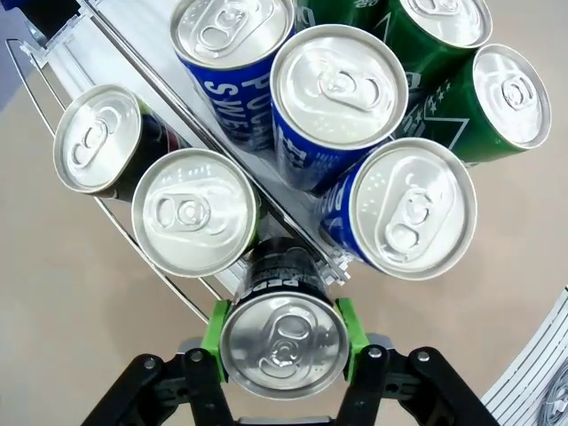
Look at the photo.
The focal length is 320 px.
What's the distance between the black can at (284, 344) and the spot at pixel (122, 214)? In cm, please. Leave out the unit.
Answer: 20.0
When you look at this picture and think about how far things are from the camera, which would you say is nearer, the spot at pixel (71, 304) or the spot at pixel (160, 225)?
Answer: spot at pixel (160, 225)
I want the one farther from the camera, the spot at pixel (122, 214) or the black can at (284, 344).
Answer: spot at pixel (122, 214)
